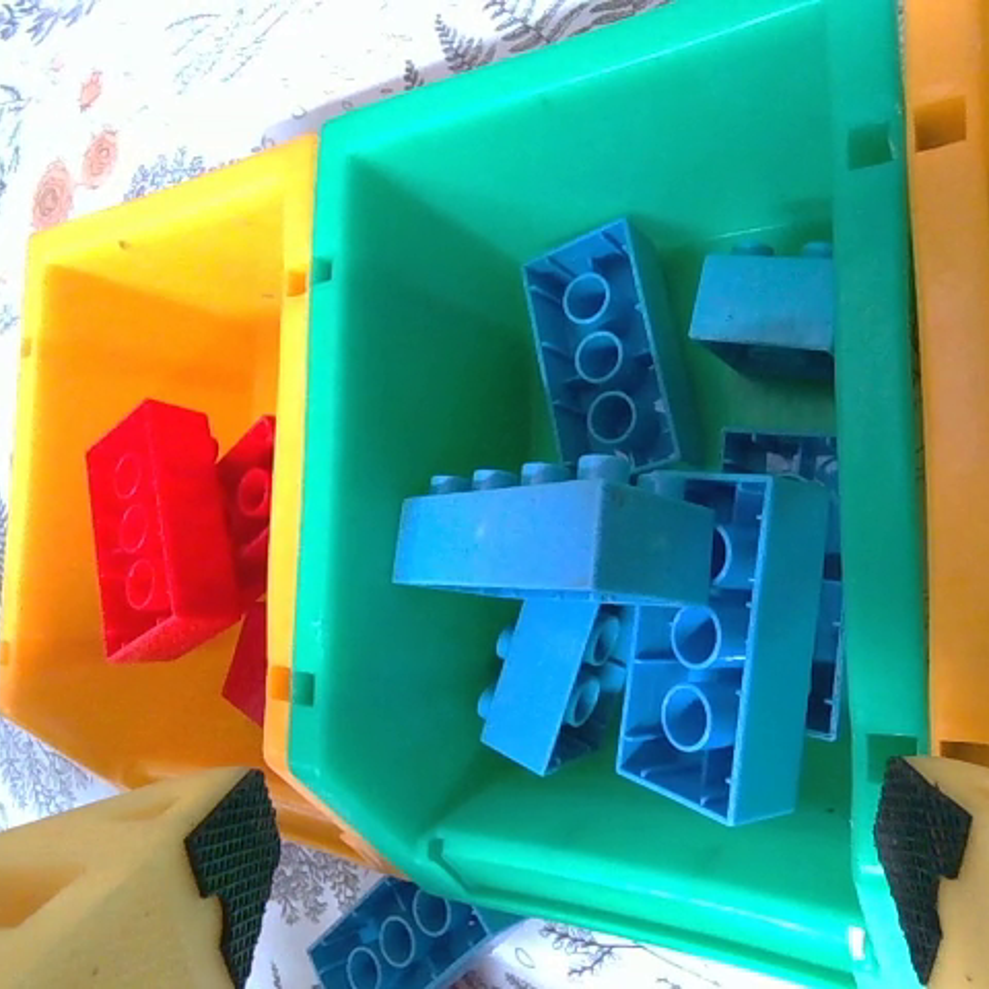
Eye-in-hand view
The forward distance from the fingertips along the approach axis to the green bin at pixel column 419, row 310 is 0.123 m.
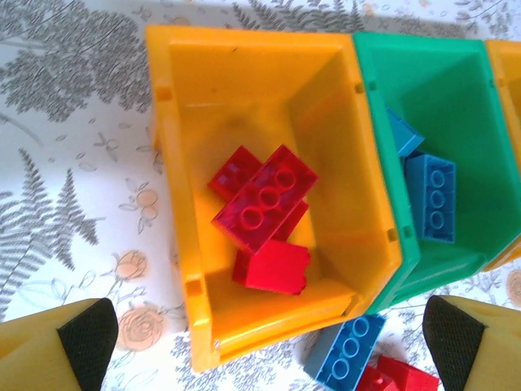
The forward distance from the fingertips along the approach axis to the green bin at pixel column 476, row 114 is 0.172 m.
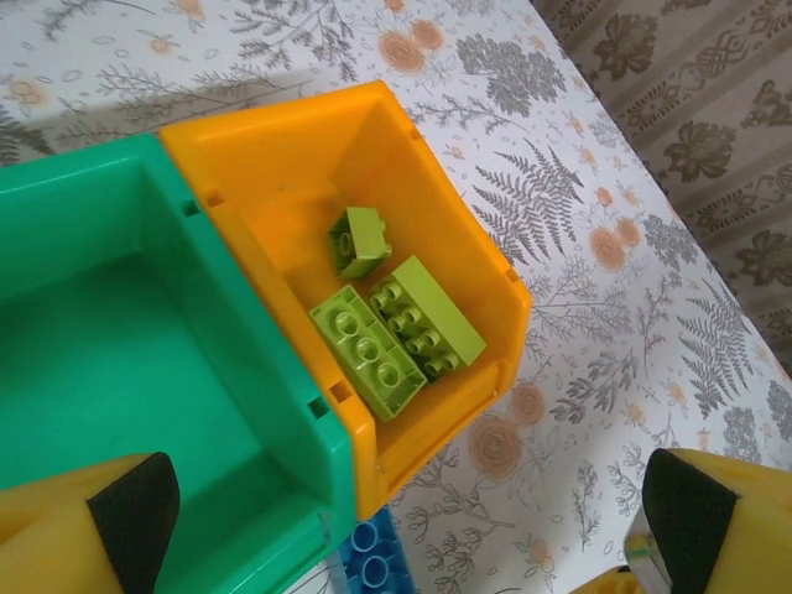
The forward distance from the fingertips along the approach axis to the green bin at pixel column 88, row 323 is 0.122 m.
